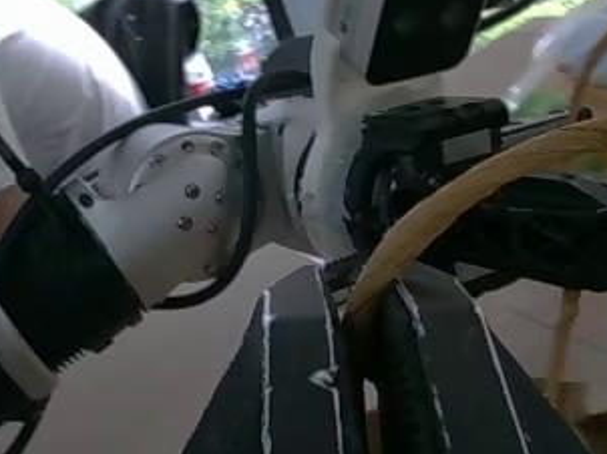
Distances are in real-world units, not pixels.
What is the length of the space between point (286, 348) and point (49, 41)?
96.8 cm

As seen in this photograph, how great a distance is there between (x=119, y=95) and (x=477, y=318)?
0.976 metres

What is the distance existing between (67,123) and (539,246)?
0.849m

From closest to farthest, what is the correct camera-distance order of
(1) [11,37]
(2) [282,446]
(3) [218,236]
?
(2) [282,446] → (3) [218,236] → (1) [11,37]

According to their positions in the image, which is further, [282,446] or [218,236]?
[218,236]

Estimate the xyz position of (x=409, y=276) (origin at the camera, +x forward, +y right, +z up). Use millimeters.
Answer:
(86, 11, -5)

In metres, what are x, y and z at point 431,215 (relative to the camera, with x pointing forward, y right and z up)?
(0.096, 0.015, 0.001)

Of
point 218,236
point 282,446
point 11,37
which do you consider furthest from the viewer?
point 11,37

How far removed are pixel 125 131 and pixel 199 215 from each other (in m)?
0.046

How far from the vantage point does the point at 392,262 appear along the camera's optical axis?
0.087 m

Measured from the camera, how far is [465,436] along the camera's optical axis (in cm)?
6.5

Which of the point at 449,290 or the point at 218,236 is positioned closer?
the point at 449,290

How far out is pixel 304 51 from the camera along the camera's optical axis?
0.297 m

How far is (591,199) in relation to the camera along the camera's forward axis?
0.193 m

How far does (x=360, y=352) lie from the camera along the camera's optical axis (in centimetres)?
8.4

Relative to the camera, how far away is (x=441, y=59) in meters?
0.255

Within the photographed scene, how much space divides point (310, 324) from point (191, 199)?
0.226 meters

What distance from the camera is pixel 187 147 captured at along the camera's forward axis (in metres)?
0.302

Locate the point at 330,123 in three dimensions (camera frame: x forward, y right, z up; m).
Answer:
(0.259, 0.009, 0.034)

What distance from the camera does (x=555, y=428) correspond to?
0.068 metres

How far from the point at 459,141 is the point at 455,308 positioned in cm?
16.5

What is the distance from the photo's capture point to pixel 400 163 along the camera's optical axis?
0.239 metres
